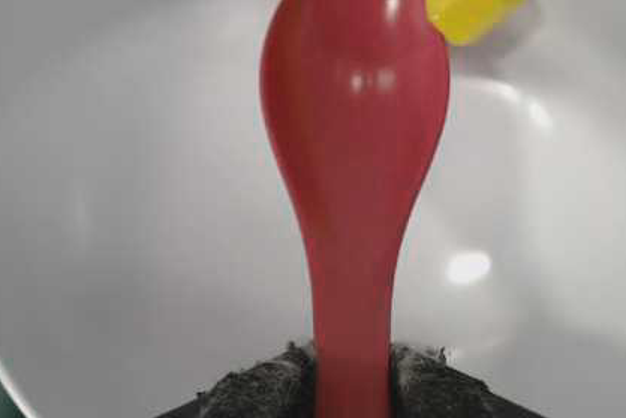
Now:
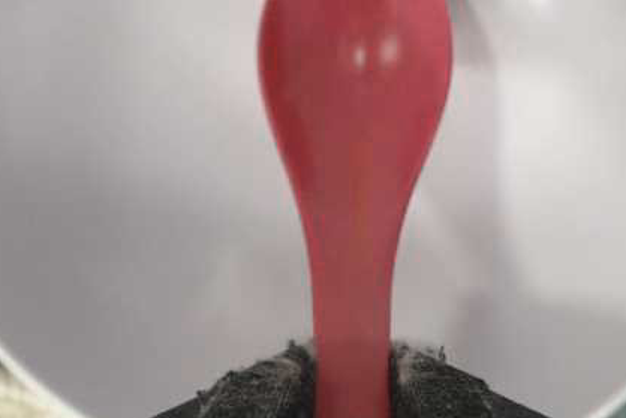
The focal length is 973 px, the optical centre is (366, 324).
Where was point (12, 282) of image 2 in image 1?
[49, 354]
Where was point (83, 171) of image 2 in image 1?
[117, 254]
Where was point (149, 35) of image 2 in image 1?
[184, 132]
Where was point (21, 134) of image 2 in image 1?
[65, 217]
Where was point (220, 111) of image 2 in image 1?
[246, 204]
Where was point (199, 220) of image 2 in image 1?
[222, 305]
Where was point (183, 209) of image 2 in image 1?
[207, 293]
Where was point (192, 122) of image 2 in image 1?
[219, 213]
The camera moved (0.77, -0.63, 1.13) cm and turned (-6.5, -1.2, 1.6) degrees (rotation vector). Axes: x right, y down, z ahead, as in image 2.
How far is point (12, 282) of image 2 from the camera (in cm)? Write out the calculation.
Same point in image 1: (49, 354)
Lens distortion: small
Corrected for the turn = (49, 354) rotated by (6.5, 1.2, -1.6) degrees = (70, 252)
Shift in x = 70 - 12 = 58 px
Pixels from centre = 70 - 366 = -296 px
Depth = (focal length * move right - pixels from centre * move ahead) / shift = (973 * 0.77 - (-296) * 1.13) / 58 = (749.21 - (-334.48)) / 58 = 1083.69 / 58 = 18.7 cm
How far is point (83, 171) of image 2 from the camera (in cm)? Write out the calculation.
Same point in image 1: (117, 254)
Lens distortion: small
Corrected for the turn = (117, 254) rotated by (6.5, 1.2, -1.6) degrees = (132, 149)
Shift in x = 132 - 83 = 49 px
Pixels from centre = 132 - 366 = -234 px
Depth = (focal length * move right - pixels from centre * move ahead) / shift = (973 * 0.77 - (-234) * 1.13) / 49 = (749.21 - (-264.42)) / 49 = 1013.63 / 49 = 20.7 cm
